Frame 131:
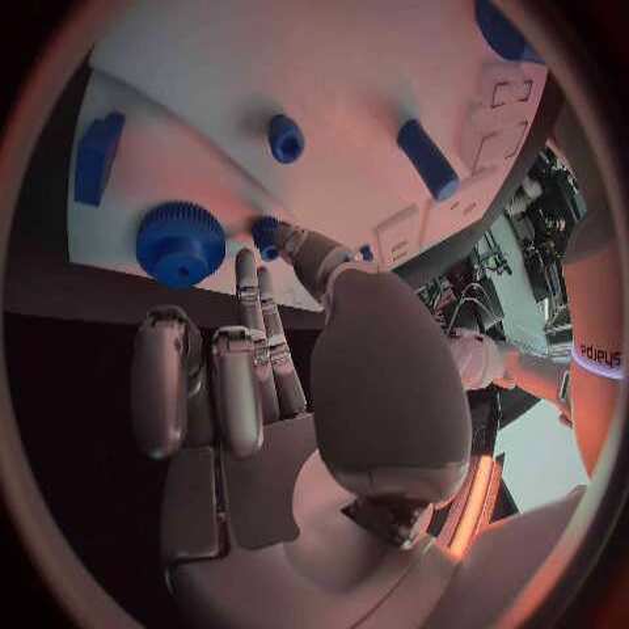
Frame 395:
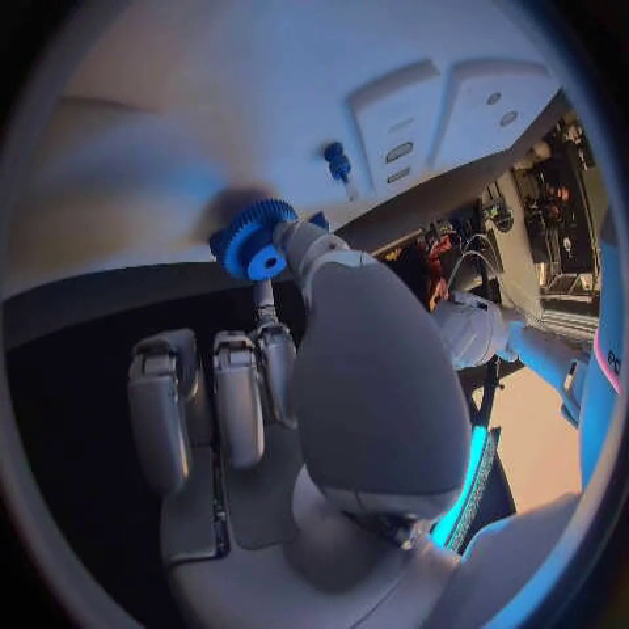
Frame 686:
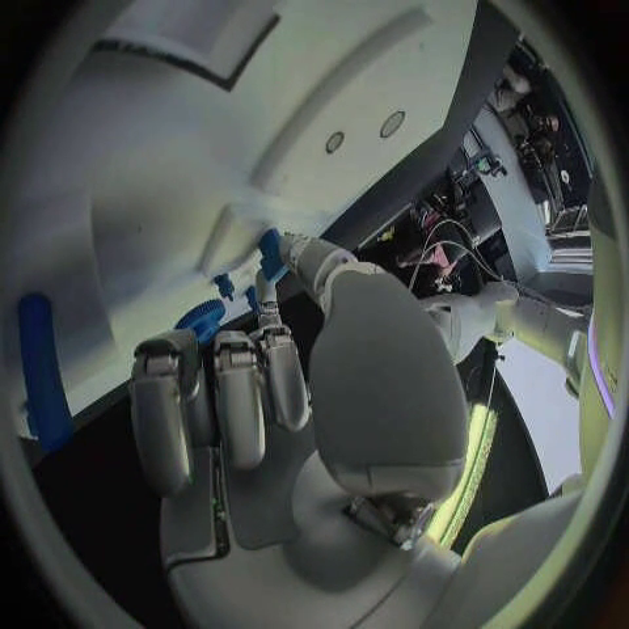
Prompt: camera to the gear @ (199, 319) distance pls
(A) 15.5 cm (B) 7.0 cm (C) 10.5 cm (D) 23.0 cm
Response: (A)

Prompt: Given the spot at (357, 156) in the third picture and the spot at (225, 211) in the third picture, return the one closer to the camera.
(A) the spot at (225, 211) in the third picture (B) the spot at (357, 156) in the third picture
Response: (A)

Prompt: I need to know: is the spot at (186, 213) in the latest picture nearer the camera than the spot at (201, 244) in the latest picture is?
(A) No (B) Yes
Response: (B)

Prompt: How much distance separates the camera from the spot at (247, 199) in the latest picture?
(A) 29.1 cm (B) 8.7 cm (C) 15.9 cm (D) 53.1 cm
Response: (B)

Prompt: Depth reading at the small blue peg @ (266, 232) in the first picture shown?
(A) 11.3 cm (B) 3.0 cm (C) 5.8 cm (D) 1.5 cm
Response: (A)

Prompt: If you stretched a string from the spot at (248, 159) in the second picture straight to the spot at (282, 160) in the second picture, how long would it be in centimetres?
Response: 2.2 cm

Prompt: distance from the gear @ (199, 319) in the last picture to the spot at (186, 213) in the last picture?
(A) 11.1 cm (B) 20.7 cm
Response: (A)

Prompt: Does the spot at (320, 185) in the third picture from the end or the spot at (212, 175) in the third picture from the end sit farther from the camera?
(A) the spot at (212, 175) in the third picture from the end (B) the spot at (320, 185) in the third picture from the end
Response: (B)

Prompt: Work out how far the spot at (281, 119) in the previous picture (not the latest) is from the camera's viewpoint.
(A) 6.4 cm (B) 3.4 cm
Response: (A)

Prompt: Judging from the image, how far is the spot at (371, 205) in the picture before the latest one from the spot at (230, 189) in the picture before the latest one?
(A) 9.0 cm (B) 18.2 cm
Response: (B)

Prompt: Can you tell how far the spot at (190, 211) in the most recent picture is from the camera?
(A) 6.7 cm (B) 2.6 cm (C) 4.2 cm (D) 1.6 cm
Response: (A)

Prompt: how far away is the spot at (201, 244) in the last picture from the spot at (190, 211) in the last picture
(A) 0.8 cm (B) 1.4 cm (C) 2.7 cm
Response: (C)

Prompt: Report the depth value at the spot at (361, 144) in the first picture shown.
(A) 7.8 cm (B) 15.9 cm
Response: (A)

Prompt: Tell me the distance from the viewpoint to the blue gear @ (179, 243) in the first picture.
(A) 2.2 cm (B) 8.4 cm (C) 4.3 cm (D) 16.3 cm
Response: (B)

